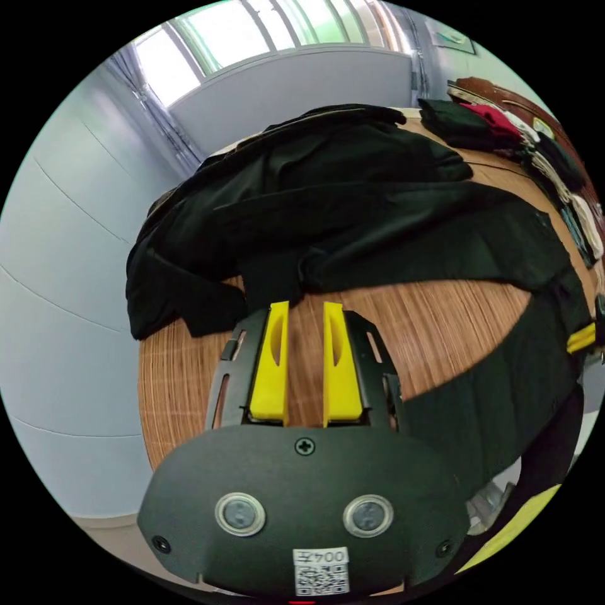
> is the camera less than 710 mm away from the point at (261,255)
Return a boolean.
true
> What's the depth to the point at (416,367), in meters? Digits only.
0.205
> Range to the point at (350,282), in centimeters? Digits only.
26.5
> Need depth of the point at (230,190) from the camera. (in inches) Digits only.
9.6
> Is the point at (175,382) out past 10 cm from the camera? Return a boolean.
true
